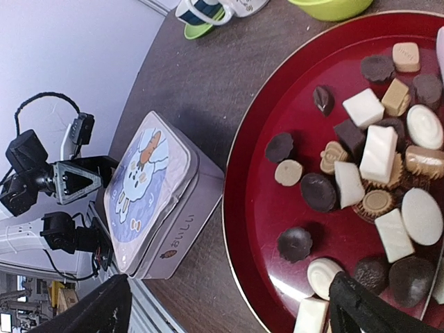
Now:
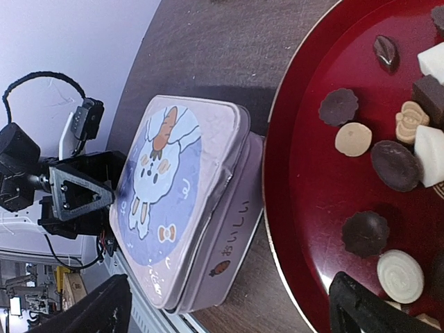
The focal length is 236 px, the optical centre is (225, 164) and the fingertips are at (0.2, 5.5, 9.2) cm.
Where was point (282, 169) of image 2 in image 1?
[239, 195]
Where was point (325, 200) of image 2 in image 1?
[269, 219]
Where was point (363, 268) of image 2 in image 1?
[299, 271]
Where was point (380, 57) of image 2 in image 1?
[316, 104]
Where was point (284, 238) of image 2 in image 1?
[238, 249]
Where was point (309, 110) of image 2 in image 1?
[261, 149]
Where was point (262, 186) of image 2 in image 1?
[221, 207]
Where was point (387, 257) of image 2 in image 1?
[314, 262]
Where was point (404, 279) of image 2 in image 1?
[326, 279]
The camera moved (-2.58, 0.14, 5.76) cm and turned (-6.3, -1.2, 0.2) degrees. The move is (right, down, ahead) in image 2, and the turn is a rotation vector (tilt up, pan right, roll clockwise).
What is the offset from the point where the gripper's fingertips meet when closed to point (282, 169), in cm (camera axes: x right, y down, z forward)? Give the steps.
Same point in image 1: (239, 195)
Lens distortion: small
Corrected for the turn = (239, 195) rotated by (6.3, 1.2, -0.2) degrees = (244, 169)
Parallax in x = 244 - 282 = -38 px
Pixels from centre = 244 - 225 = 19 px
Depth = (focal length * move right - pixels from centre * move ahead) / parallax = (236 * (-2.58) - 19 * 5.76) / (-38) = (-608.88 - 109.44) / (-38) = -718.32 / (-38) = 18.9 cm
Right of the camera = (x - centre x) * depth / focal length = (282 - 225) * 18.9 / 236 = 4.6 cm
Down from the camera = (y - centre y) * depth / focal length = (169 - 164) * 18.9 / 236 = 0.4 cm
Offset = (right, down, depth) - fingertips = (4.6, 0.4, 18.9) - (0.2, 5.5, 9.2) = (4.4, -5.1, 9.7) cm
Would closing now pinch that exact spot? no
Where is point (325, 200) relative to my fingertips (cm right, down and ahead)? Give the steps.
Same point in image 1: (269, 219)
Lens distortion: too large to triangulate
Depth by eye: about 16.2 cm
Right of the camera: about 7.3 cm
Down from the camera: about 2.6 cm
Offset = (right, down, depth) - fingertips = (7.3, 2.6, 16.2) - (0.2, 5.5, 9.2) = (7.1, -2.9, 7.0) cm
Would closing now pinch that exact spot? no
